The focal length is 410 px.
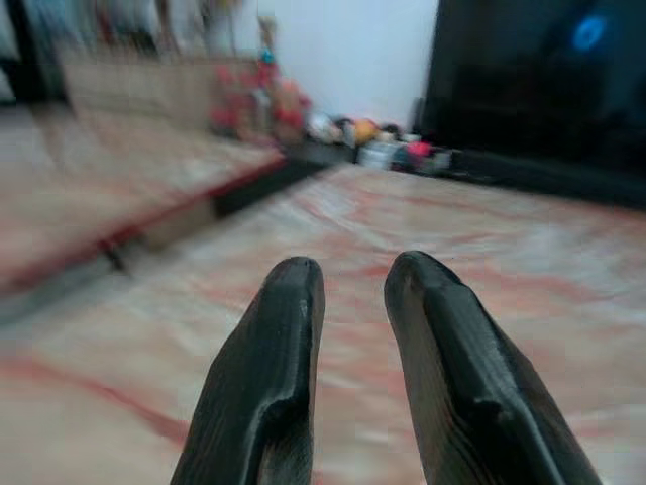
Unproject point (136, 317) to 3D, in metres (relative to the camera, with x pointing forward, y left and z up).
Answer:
(0.366, 0.170, -0.068)

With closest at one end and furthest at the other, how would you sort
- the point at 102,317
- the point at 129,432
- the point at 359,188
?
the point at 129,432
the point at 102,317
the point at 359,188

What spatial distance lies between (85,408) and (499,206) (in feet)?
2.548

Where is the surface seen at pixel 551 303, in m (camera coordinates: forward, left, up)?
(0.482, -0.265, -0.073)

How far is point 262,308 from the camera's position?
0.073 m

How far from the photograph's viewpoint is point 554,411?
2.44 inches

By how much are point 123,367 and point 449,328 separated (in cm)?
31.1

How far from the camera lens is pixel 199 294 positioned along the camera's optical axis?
411 mm

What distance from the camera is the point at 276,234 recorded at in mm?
547

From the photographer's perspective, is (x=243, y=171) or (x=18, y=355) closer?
(x=18, y=355)

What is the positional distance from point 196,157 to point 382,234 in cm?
48.0

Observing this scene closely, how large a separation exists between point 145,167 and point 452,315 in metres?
0.846

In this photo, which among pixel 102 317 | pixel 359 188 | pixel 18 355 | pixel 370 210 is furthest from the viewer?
pixel 359 188

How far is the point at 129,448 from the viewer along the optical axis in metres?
0.250

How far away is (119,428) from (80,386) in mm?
53

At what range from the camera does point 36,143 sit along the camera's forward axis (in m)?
0.850

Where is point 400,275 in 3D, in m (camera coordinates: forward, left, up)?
(0.096, -0.017, -0.008)

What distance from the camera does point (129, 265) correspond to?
0.448m

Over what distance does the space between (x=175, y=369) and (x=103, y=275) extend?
0.173 meters

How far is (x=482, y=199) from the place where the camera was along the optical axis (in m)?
0.854

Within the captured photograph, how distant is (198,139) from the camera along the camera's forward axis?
37.81 inches

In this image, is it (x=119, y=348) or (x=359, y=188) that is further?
(x=359, y=188)

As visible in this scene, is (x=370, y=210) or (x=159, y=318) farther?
(x=370, y=210)
